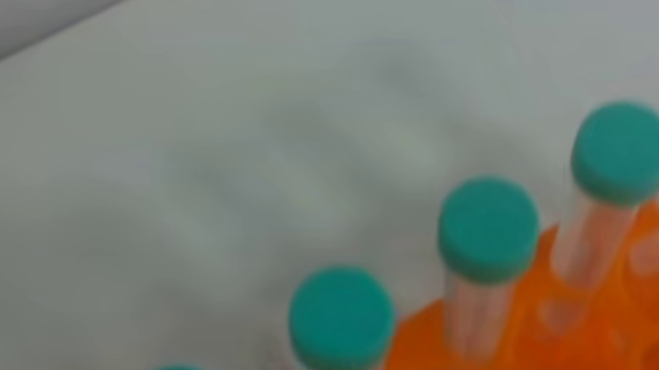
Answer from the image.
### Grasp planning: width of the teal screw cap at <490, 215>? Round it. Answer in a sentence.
The width across the teal screw cap at <490, 215> works out to 2 centimetres.

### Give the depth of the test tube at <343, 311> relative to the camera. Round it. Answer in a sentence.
In this image, the depth of the test tube at <343, 311> is roughly 18 centimetres.

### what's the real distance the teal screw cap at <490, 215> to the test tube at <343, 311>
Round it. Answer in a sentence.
As the crow flies, the teal screw cap at <490, 215> to the test tube at <343, 311> is 4 centimetres.

